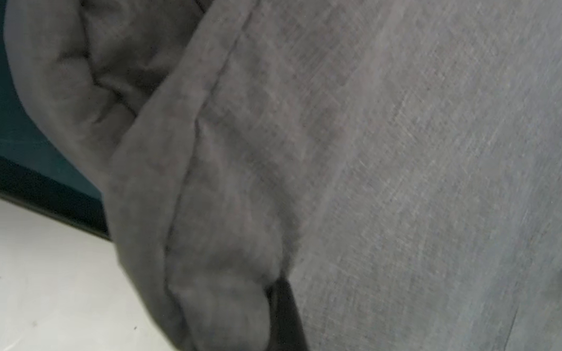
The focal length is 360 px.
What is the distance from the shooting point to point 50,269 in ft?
0.414

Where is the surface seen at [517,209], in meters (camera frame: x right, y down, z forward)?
(0.112, 0.014, 0.183)

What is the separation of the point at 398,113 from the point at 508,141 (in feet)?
0.237

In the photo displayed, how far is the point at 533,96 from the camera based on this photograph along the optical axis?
15.6 cm

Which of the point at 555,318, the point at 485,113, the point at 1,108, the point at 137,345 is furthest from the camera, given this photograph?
the point at 555,318

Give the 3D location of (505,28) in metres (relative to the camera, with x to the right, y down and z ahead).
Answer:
(0.081, -0.051, 0.128)

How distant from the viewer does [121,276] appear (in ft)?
0.473

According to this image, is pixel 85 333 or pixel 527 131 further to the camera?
pixel 527 131

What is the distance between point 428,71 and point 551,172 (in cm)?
13.5

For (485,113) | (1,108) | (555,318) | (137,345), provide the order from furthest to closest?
(555,318) > (137,345) > (485,113) > (1,108)

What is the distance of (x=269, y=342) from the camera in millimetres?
81

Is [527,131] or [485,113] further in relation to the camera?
[527,131]

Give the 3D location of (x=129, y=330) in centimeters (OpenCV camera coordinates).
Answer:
(-6.3, 5.8, 15.3)

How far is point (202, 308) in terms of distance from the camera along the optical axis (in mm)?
81

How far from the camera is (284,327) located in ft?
0.275

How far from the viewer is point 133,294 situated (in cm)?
15.0

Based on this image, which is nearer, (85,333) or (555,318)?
(85,333)

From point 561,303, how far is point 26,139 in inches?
12.80

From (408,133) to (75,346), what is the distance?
0.140m

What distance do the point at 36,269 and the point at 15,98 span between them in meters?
0.055

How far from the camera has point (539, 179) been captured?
0.191 metres

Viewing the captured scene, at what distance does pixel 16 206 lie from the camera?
0.370 ft
